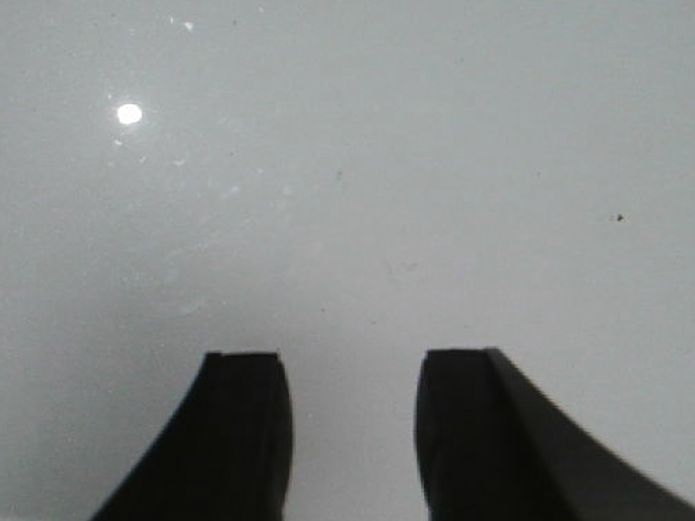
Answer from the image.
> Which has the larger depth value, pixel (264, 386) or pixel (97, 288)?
pixel (97, 288)
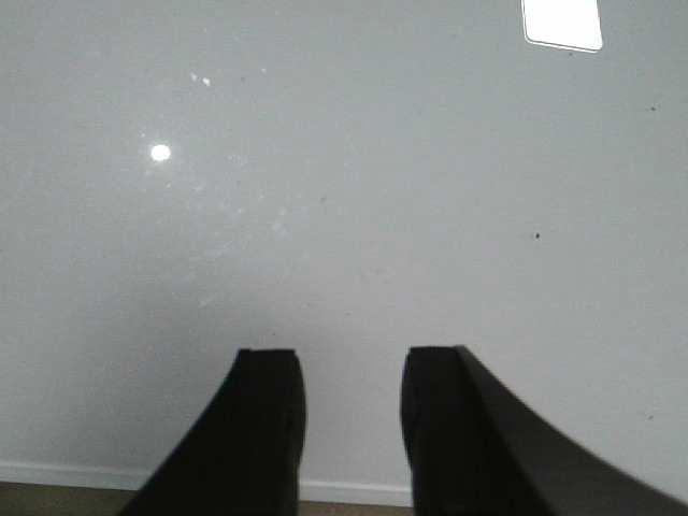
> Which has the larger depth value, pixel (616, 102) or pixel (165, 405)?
pixel (616, 102)
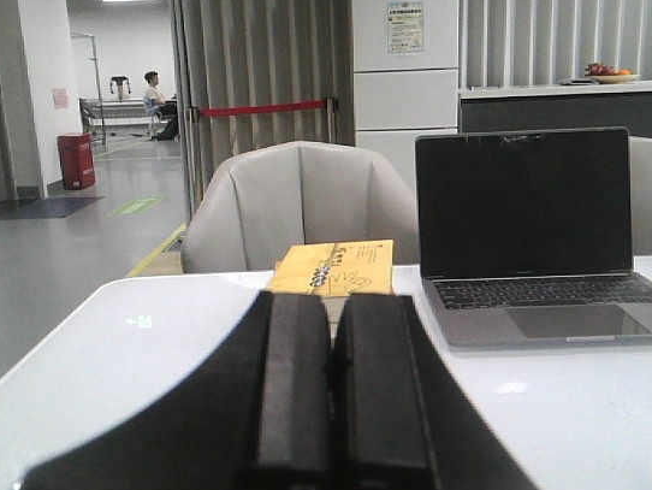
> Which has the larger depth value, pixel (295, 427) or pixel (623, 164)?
pixel (623, 164)
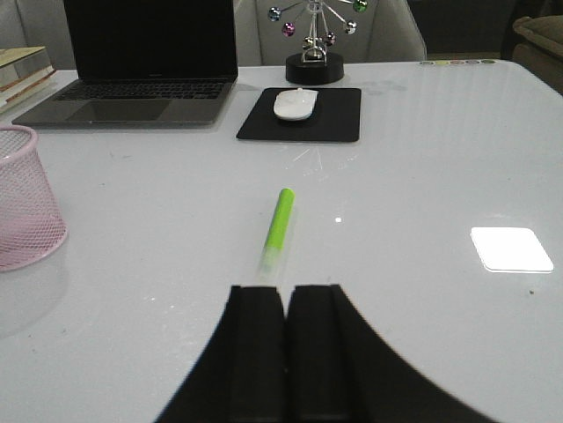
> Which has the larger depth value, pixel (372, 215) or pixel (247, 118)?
pixel (247, 118)
